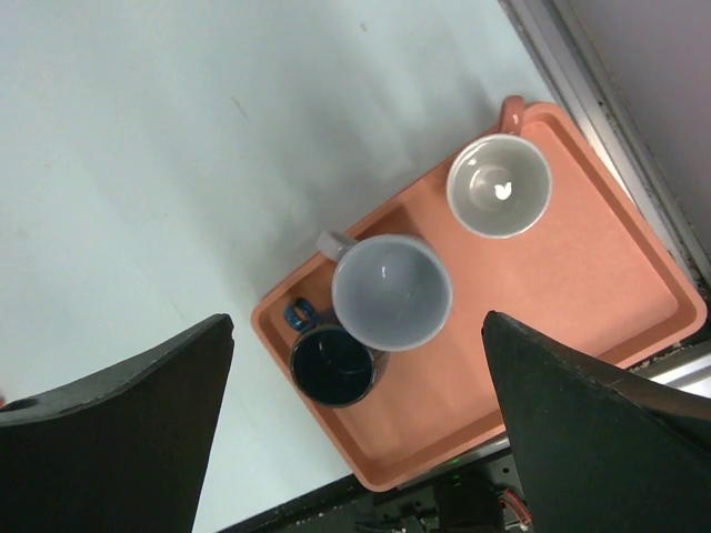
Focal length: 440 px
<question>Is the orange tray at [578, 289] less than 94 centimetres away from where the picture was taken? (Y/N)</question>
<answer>Y</answer>
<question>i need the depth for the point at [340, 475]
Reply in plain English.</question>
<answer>That's 48.2 centimetres.</answer>
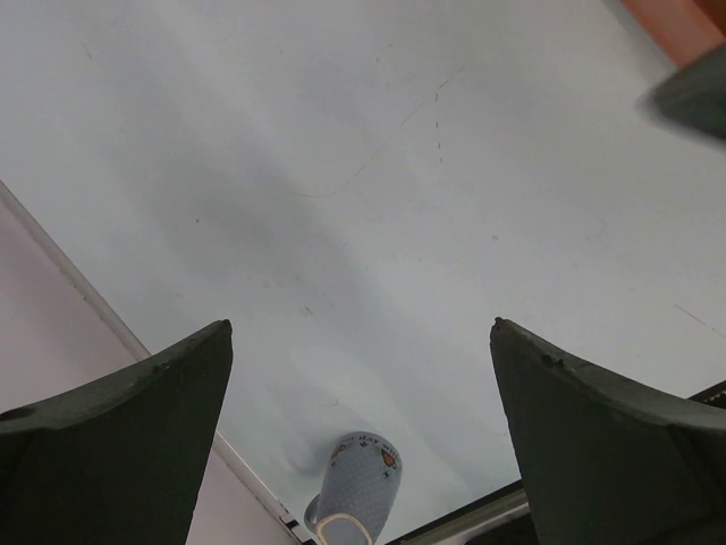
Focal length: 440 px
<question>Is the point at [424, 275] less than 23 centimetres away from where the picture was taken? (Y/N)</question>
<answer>N</answer>
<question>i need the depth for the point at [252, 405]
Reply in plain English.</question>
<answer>That's 43.7 centimetres.</answer>
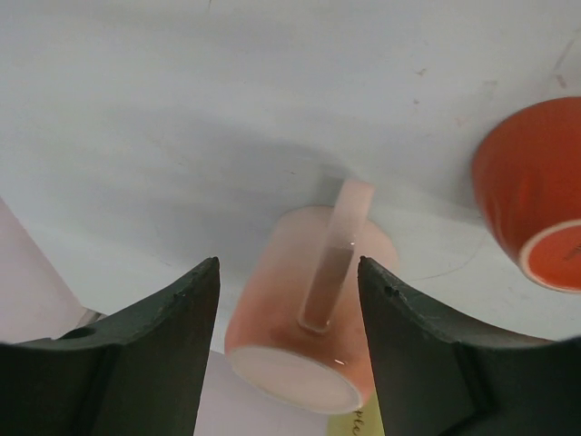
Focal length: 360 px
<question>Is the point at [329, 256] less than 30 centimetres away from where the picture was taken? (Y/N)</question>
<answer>Y</answer>
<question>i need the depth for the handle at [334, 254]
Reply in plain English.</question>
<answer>That's 15.8 centimetres.</answer>
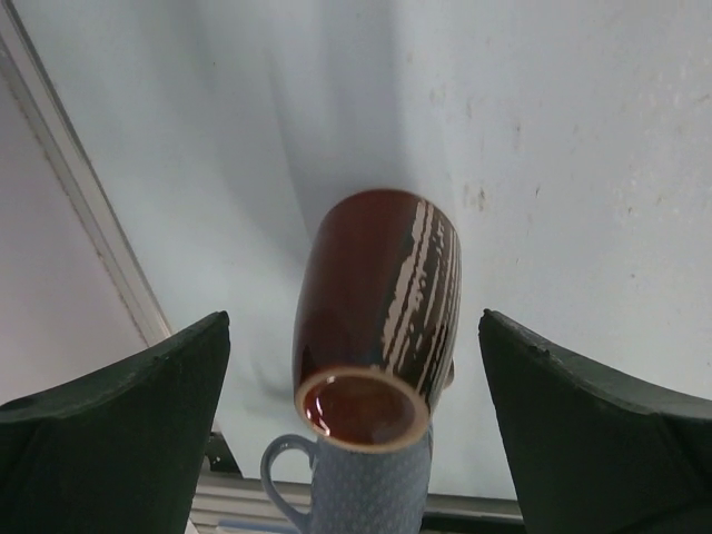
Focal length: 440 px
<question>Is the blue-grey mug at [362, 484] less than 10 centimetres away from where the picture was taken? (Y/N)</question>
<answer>N</answer>
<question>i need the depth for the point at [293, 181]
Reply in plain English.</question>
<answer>That's 18.6 centimetres.</answer>
